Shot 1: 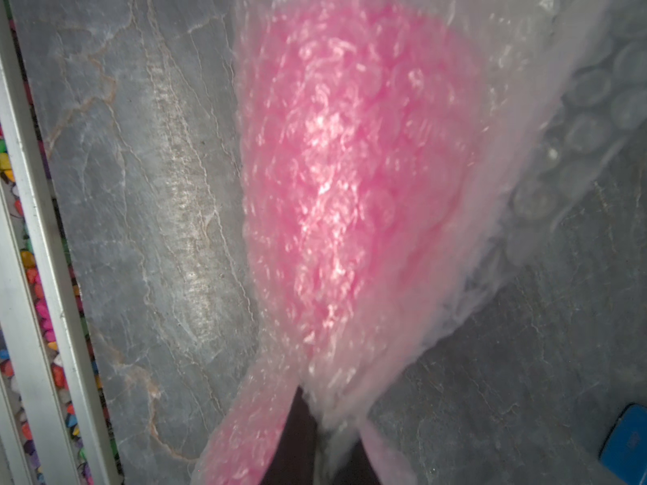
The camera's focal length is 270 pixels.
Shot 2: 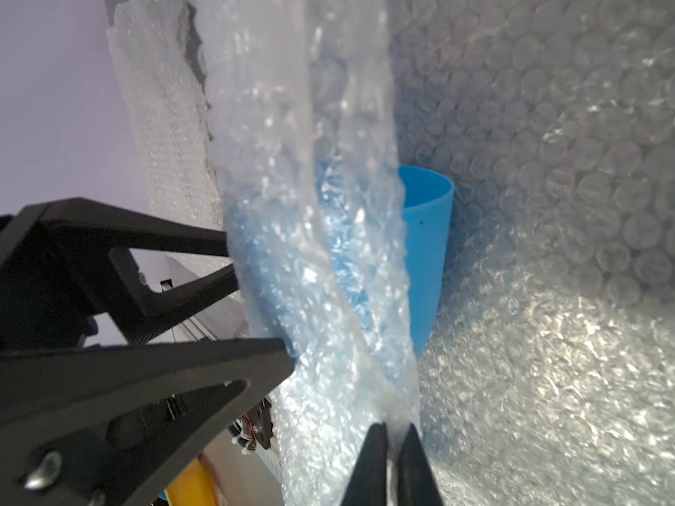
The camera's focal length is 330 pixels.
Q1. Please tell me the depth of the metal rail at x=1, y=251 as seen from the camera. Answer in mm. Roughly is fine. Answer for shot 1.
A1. Roughly 162 mm.

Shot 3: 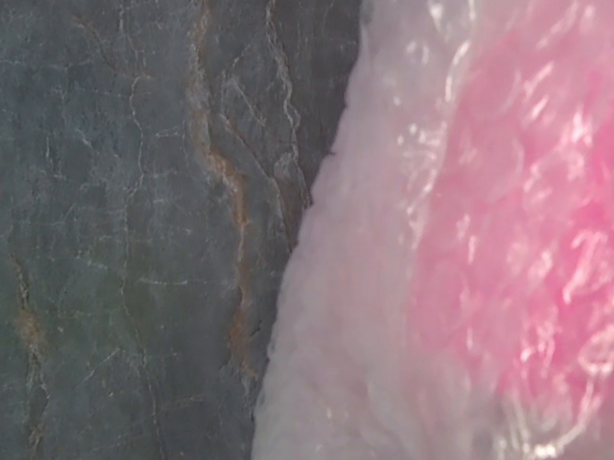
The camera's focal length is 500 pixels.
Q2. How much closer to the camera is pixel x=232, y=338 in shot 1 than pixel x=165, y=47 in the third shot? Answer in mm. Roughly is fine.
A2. 48 mm.

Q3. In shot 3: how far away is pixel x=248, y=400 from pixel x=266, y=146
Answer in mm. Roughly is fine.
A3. Roughly 95 mm.

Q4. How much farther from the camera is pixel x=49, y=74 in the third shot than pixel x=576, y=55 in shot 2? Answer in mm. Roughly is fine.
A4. 159 mm.

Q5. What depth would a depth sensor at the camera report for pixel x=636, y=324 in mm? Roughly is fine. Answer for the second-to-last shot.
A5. Roughly 98 mm.

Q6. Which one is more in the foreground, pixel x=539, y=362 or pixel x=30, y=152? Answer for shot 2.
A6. Pixel x=539, y=362.

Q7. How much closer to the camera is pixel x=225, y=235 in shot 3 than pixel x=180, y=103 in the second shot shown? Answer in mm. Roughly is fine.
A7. 146 mm.

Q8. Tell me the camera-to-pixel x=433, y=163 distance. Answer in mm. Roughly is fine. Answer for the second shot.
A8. Roughly 148 mm.

